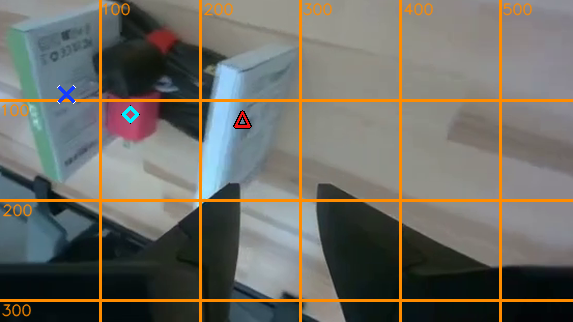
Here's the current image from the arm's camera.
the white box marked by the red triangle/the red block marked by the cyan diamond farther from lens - the red block
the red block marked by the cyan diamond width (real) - 4.2 centimetres
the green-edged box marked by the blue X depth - 22.8 centimetres
